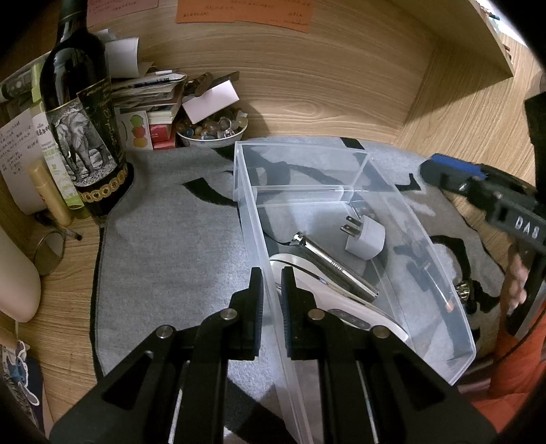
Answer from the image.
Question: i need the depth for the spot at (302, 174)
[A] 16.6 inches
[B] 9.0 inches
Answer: B

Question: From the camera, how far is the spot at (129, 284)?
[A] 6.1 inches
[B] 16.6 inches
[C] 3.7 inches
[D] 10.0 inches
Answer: A

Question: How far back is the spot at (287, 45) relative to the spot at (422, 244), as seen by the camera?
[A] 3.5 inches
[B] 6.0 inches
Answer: A

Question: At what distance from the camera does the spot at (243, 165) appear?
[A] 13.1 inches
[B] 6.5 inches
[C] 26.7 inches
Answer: B

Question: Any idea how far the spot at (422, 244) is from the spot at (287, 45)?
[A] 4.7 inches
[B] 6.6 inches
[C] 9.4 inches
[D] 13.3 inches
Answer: D

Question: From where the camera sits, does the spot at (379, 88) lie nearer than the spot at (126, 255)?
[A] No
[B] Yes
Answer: A

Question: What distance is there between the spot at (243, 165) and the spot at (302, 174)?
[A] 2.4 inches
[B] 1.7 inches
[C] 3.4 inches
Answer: C

